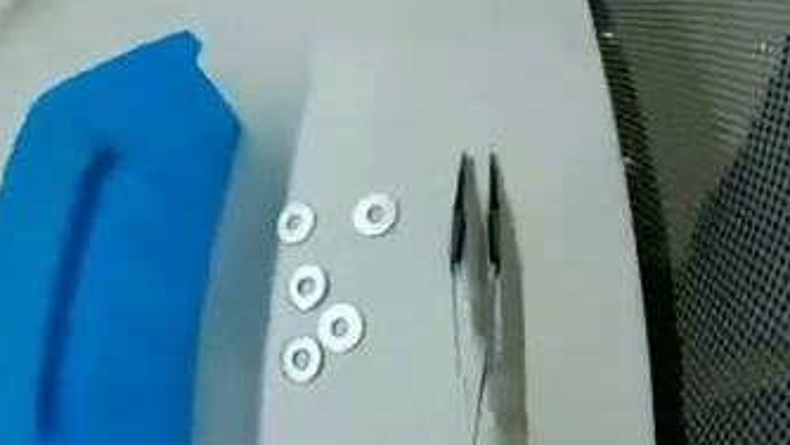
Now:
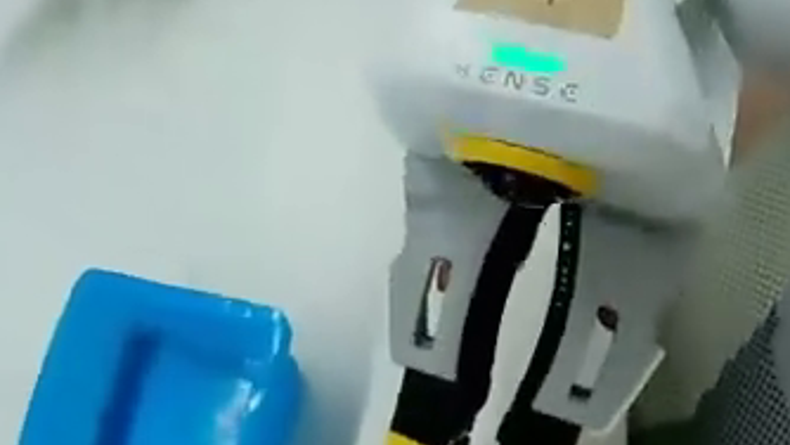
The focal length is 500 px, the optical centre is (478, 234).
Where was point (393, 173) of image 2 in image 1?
out of view
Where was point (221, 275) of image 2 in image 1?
hidden
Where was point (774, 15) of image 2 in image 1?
moved
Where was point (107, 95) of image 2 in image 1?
[77, 12]
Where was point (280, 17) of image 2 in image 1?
out of view
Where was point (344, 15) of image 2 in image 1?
out of view
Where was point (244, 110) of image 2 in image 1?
out of view
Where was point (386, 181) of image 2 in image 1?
out of view
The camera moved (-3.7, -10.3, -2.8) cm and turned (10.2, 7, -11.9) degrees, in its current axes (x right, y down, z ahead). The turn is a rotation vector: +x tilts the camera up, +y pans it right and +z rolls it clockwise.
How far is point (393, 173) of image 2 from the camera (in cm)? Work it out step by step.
Same point in image 1: out of view, so can't triangulate
Depth by eye: about 30.0 cm
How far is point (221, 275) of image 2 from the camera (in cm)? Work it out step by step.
Same point in image 1: hidden, so can't triangulate
Depth by eye: about 25.1 cm
